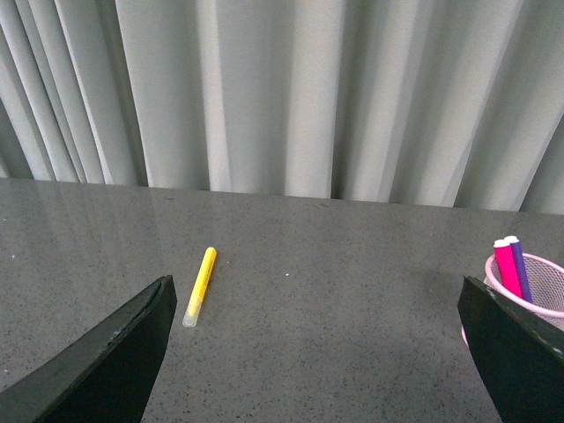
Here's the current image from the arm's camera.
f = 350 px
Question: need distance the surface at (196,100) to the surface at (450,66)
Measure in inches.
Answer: Approximately 16.9 in

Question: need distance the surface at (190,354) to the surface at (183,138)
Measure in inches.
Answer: Approximately 16.2 in

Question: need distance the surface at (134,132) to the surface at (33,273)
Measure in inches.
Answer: Approximately 12.0 in

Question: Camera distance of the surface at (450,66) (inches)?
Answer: Approximately 22.3 in

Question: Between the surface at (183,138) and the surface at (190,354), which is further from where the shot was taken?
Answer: The surface at (183,138)

